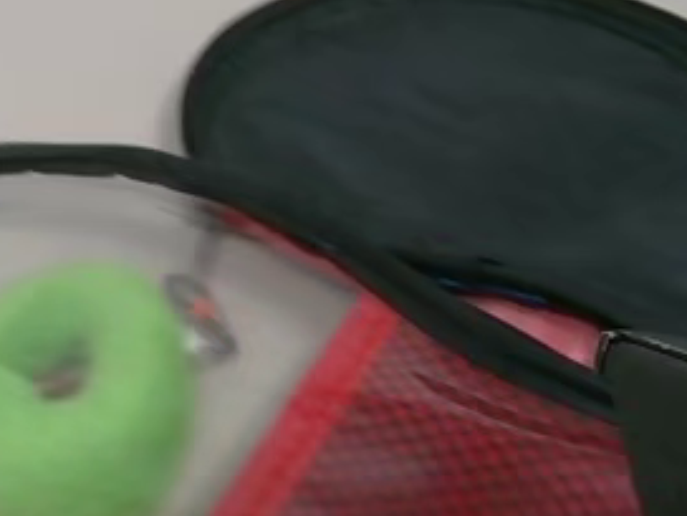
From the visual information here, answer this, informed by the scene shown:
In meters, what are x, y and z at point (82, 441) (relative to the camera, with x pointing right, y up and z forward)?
(-0.055, -0.039, 0.202)

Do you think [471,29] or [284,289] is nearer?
[284,289]

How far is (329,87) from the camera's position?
34.2cm

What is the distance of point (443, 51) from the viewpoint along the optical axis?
362 mm

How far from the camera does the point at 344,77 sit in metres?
0.347

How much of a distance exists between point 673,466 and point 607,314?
5.63 inches

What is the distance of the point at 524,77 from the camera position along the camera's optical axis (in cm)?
34.5

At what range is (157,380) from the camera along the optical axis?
0.218 metres

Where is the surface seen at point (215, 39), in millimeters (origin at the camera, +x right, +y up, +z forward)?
(-48, 81, 367)

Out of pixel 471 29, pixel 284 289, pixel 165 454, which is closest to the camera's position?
pixel 165 454

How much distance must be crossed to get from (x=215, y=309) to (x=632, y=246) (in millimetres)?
108

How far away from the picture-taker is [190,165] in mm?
275

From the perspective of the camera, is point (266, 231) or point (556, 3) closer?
point (266, 231)

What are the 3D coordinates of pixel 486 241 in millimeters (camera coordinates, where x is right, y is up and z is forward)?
(36, 4, 270)

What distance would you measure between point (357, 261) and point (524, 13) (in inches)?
7.01

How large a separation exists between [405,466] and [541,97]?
0.556ft

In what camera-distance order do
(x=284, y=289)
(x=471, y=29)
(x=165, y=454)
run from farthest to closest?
(x=471, y=29) → (x=284, y=289) → (x=165, y=454)

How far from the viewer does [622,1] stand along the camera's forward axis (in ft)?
1.253

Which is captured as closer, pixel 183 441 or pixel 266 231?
pixel 183 441

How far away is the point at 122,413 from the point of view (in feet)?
0.684

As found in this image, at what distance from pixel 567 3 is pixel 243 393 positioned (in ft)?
0.739

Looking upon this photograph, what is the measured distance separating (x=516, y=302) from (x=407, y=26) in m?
0.170

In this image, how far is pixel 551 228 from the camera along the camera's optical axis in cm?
27.5
